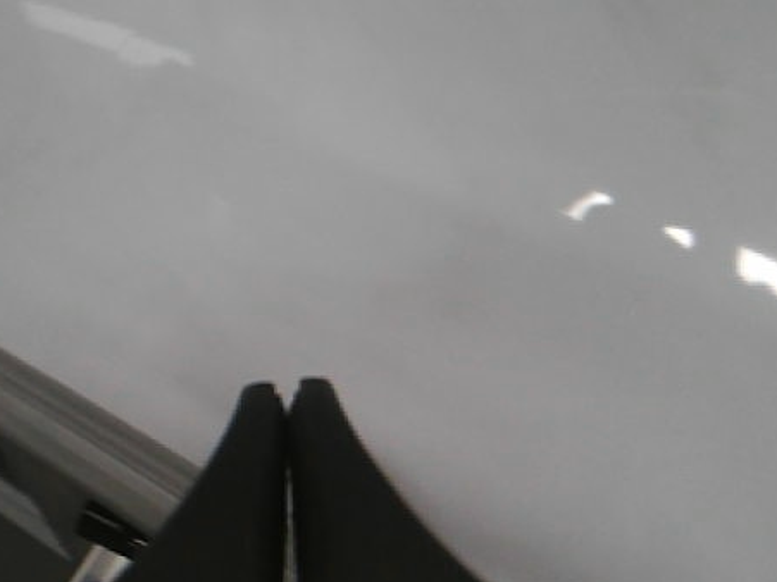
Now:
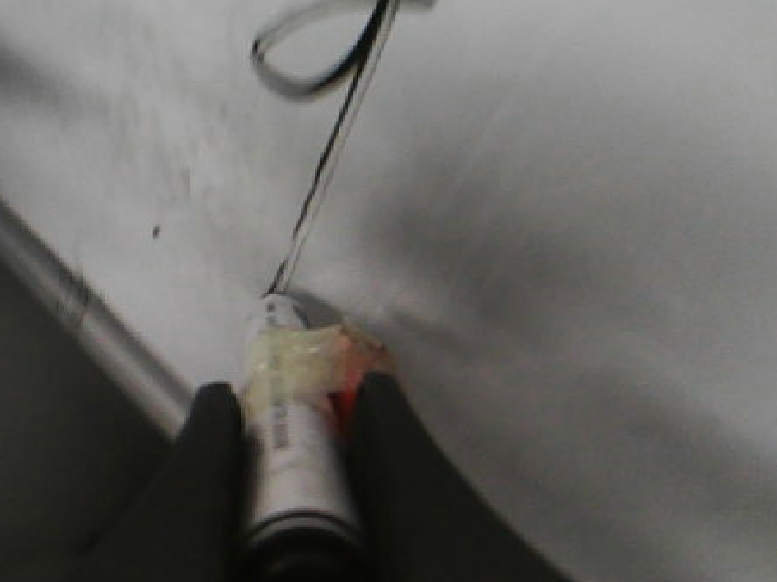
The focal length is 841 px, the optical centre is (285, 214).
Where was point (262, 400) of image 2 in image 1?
moved
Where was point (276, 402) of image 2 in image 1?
moved
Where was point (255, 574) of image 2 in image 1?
on the gripper
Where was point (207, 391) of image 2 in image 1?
on the gripper
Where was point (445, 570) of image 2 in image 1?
on the gripper
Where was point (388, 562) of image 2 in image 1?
on the gripper
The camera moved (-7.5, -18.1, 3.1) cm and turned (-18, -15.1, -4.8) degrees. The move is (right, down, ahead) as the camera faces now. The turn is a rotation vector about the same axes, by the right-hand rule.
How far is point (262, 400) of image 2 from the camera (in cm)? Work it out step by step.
Same point in image 1: it moved, so can't triangulate
Depth: about 11.8 cm
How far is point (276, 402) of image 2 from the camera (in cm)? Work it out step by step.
Same point in image 1: it moved, so can't triangulate
Depth: about 11.6 cm
